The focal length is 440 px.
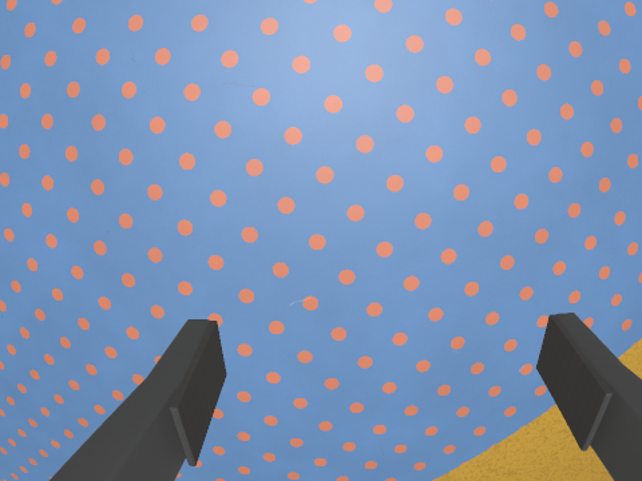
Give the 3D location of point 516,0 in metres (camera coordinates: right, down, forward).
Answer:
(0.084, -0.104, 0.157)

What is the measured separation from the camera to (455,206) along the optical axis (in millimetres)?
187

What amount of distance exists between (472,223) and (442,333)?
5.7 cm

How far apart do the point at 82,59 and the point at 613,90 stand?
0.810 feet

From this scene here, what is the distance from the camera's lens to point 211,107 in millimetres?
175

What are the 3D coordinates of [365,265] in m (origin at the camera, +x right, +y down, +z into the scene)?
(0.020, 0.011, 0.196)

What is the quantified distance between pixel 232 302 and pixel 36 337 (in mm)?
126

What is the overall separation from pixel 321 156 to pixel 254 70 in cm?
4.6

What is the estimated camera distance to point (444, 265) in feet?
0.641

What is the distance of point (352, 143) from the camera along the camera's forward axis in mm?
179

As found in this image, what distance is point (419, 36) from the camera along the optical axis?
16.5 centimetres

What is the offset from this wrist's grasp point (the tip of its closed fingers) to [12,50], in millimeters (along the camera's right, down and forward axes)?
(-169, -119, 63)

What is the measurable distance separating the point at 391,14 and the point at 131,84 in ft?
0.376

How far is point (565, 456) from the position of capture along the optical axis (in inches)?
42.81

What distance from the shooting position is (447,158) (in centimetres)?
18.0

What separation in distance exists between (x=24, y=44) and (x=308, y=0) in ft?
0.455

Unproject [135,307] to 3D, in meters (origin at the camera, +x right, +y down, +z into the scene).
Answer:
(-0.093, 0.034, 0.205)

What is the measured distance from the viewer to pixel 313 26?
0.539ft

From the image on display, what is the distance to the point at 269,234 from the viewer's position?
19.2cm
